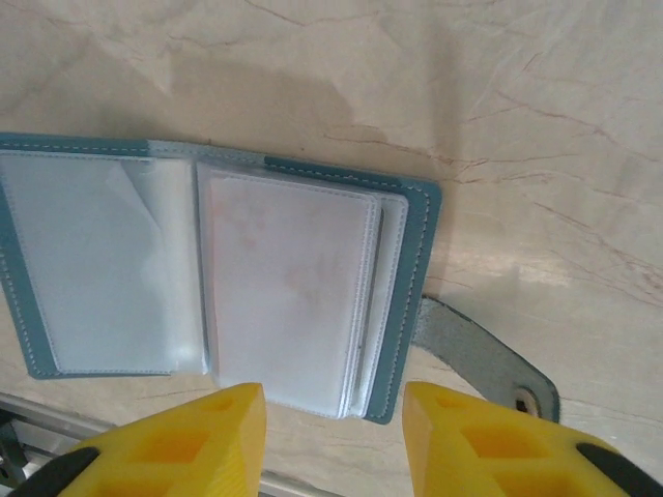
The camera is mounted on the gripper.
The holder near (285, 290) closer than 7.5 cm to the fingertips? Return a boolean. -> True
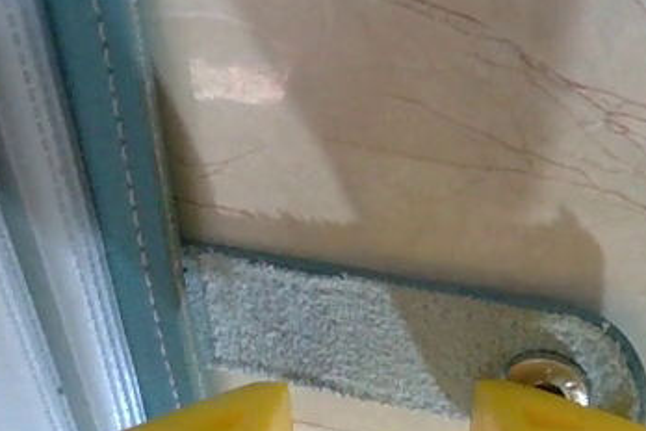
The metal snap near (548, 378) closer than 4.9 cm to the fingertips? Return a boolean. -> True
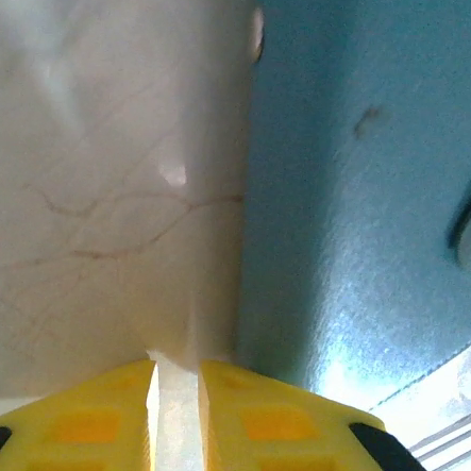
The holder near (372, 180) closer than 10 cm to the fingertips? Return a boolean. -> True
